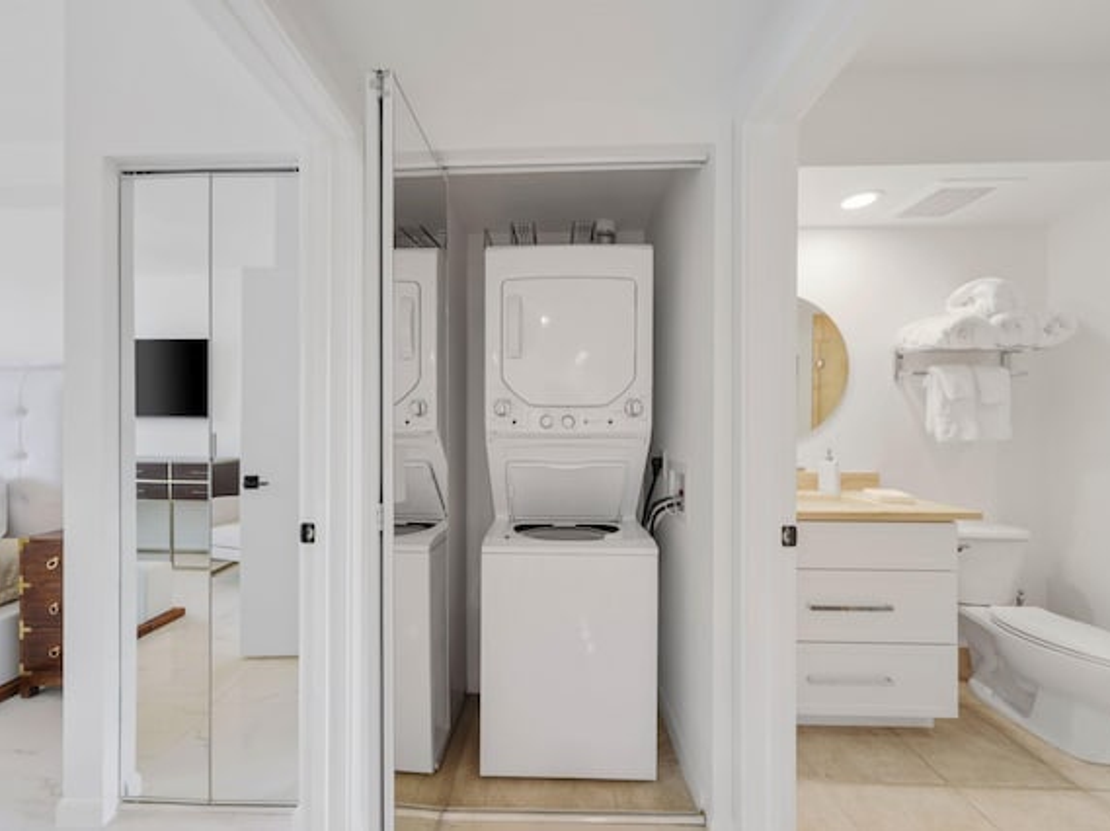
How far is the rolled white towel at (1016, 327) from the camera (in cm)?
272.5
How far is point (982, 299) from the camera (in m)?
2.75
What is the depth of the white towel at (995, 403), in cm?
286.3
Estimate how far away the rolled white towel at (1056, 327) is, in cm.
275.6
